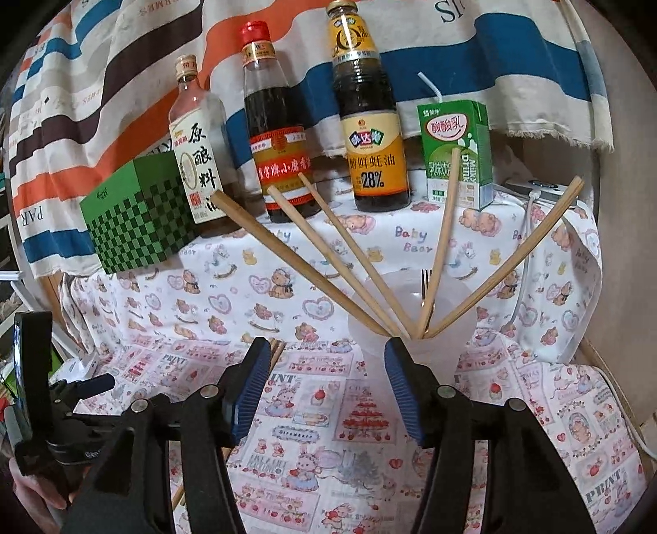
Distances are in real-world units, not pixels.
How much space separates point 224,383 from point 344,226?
18.7 centimetres

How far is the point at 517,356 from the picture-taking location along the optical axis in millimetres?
199

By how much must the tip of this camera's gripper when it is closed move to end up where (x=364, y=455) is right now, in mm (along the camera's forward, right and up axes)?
(37, 28, -108)

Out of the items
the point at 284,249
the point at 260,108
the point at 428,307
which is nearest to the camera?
the point at 284,249

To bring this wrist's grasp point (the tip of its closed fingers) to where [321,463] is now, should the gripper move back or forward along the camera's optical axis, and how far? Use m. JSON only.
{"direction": "forward", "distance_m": 0.035}

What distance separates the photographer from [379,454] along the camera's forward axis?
16.3cm

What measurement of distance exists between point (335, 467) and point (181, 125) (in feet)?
1.262

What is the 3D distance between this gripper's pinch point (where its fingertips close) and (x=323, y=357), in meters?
0.164

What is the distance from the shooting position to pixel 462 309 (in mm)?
152

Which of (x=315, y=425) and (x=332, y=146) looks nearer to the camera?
(x=315, y=425)

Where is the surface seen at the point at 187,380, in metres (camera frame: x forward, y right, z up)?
(0.272, -0.185, -0.135)

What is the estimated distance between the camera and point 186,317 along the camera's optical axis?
1.090ft

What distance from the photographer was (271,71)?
0.662 ft

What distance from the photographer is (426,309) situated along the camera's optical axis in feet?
0.624

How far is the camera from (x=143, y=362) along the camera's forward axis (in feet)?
1.021

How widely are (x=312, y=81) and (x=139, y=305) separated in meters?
0.420

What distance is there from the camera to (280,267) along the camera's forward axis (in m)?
0.268

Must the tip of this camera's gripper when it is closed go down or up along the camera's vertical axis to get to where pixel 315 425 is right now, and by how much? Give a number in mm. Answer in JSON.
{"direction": "down", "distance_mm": 99}

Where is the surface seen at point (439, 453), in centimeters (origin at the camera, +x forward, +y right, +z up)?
(4.9, 2.9, -4.6)

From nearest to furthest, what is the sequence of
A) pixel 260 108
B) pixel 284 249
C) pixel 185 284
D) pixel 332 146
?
pixel 284 249 < pixel 260 108 < pixel 332 146 < pixel 185 284

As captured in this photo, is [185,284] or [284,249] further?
[185,284]

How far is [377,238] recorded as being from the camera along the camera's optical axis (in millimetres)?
234

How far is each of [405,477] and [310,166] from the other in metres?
0.310

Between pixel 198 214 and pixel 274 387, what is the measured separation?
0.228m

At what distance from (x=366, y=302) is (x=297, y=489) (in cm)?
16.4

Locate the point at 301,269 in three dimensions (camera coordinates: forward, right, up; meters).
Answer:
(0.145, -0.016, 0.004)

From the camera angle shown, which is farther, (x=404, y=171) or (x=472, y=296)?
(x=404, y=171)
